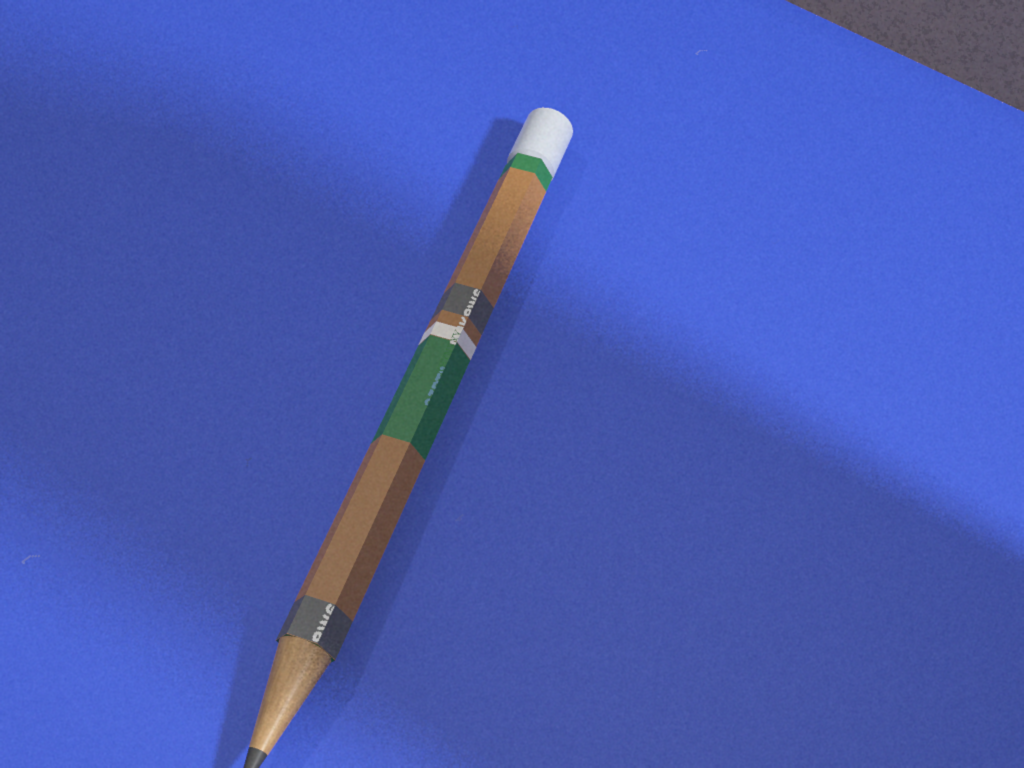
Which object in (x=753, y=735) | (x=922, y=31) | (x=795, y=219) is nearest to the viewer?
(x=753, y=735)

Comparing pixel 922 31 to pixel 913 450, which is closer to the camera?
pixel 913 450

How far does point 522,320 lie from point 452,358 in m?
0.021

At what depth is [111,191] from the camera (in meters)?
0.249

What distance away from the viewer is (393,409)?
0.689 ft

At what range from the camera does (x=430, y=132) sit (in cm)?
26.0

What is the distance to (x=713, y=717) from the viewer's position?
189 millimetres

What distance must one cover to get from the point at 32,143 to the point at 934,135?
18.2cm

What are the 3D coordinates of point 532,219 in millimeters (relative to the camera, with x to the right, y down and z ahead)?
(4, -31, 239)

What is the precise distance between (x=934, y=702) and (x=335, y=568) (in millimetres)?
92

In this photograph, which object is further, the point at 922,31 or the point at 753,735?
the point at 922,31

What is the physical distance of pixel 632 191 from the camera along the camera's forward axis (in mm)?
251

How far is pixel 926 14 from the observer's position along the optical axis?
26.5 centimetres

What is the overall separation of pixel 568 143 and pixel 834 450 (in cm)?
8.1

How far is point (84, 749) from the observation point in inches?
7.29

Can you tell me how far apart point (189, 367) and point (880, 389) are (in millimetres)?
121

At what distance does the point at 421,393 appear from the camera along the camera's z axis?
8.32 inches

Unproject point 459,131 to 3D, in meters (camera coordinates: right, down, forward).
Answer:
(-0.011, -0.051, 0.260)

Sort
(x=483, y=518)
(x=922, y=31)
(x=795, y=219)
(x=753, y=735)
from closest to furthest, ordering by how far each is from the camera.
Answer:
(x=753, y=735) → (x=483, y=518) → (x=795, y=219) → (x=922, y=31)

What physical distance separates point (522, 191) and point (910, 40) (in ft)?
0.317

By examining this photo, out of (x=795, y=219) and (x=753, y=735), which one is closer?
(x=753, y=735)

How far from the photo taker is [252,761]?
0.585 ft

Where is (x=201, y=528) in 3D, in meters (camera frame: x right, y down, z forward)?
(-0.050, 0.023, 0.206)
